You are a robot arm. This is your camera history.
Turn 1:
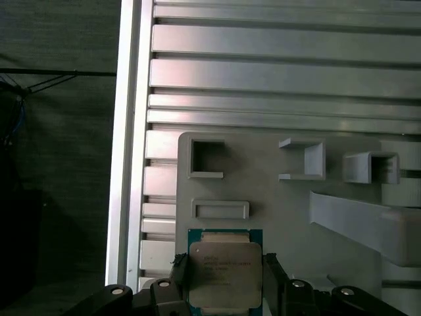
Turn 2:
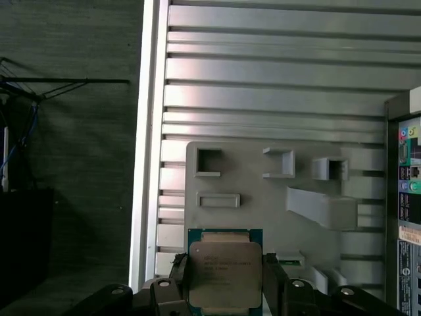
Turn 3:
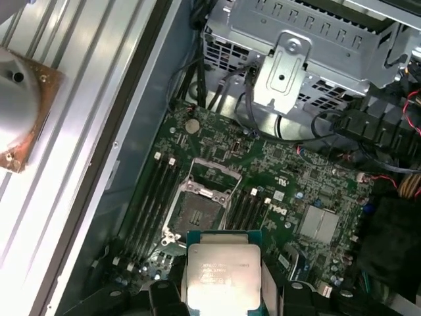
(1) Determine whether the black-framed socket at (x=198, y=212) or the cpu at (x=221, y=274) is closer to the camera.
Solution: The cpu is closer to the camera.
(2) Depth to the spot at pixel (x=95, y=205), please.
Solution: That's 0.206 metres.
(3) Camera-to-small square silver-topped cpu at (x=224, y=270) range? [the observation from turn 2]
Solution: The depth is 0.152 metres.
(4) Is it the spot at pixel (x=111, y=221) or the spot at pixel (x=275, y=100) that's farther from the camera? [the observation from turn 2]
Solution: The farther one is the spot at pixel (x=111, y=221).
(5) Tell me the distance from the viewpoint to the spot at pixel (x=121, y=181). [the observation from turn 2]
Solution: It's roughly 1.222 metres from the lens.
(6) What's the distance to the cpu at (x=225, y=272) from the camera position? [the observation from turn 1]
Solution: I'd say 0.151 metres.
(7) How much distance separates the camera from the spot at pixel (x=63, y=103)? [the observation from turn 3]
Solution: The depth is 0.378 metres.
